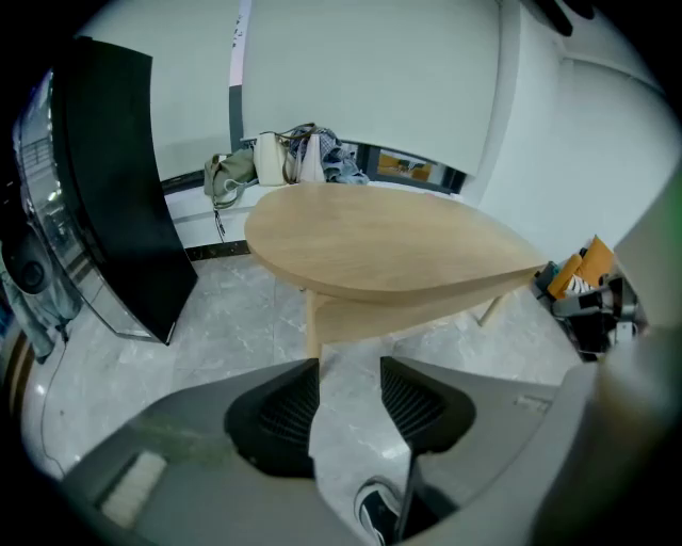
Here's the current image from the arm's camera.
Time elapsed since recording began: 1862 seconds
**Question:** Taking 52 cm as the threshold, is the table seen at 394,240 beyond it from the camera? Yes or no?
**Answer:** no

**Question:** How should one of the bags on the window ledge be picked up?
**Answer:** Lift it gently by its strap

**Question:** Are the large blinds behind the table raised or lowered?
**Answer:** Mostly lowered

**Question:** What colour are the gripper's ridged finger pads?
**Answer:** The ridged finger pads are black.

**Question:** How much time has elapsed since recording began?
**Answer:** 1862 seconds have elapsed since recording began.

